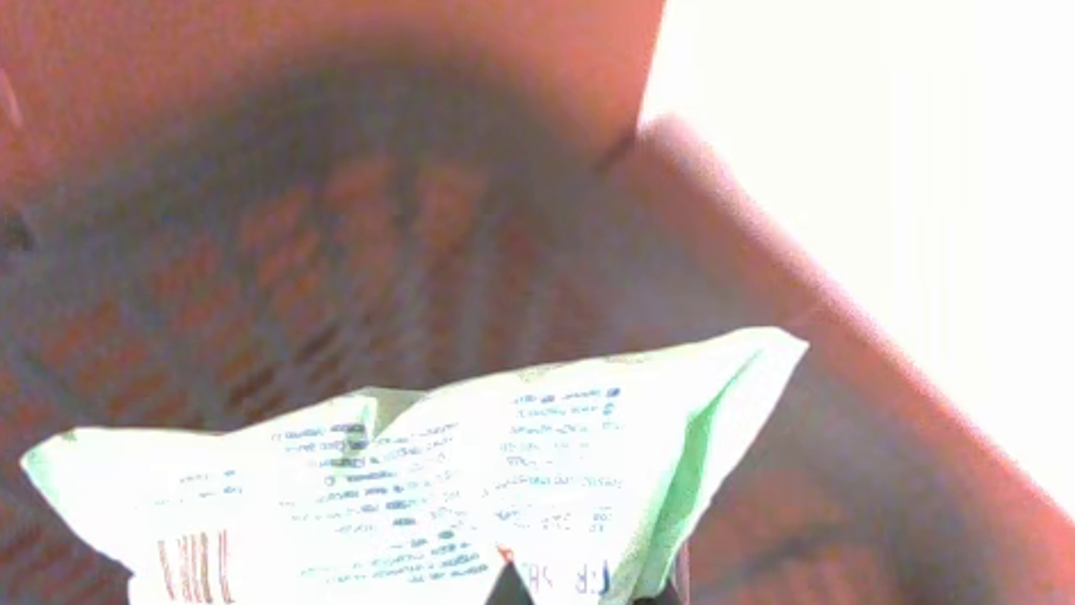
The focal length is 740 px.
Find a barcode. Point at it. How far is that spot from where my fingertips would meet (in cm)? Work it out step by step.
Where the fingertips would meet: pixel (584, 597), depth ≈ 9.5 cm
Barcode: pixel (190, 558), depth ≈ 12.0 cm
Forward = object depth - fingertip depth = 12.0 - 9.5 = 2.5 cm
Right of the fingertips ≈ -6.4 cm
Down from the fingertips ≈ 0.3 cm
Straight-line distance = √(forward² + right² + down²) = √(2.5² + (-6.4)² + 0.3²) = 6.9 cm
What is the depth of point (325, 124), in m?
0.36
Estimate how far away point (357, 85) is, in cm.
36.7
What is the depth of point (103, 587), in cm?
38.7
